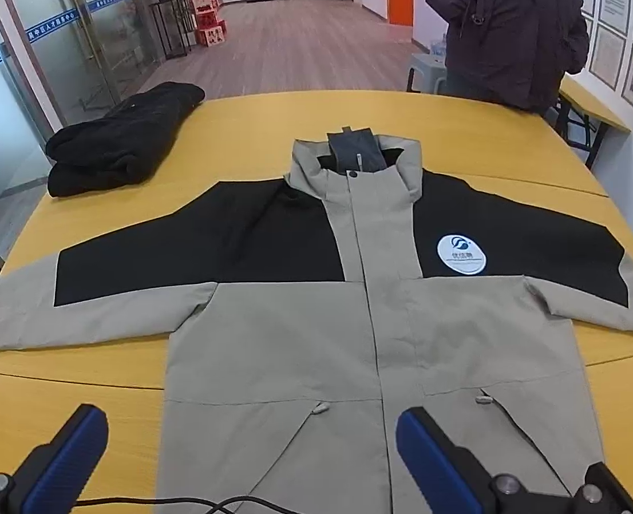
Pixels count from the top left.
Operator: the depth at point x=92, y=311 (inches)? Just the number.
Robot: 16.3
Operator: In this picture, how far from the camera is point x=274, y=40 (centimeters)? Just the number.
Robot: 374.0
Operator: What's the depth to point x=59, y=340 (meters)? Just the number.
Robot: 0.385
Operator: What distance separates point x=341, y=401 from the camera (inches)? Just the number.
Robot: 14.2
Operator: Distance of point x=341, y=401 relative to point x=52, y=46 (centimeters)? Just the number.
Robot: 294.5
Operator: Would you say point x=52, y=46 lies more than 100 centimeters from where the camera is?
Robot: yes
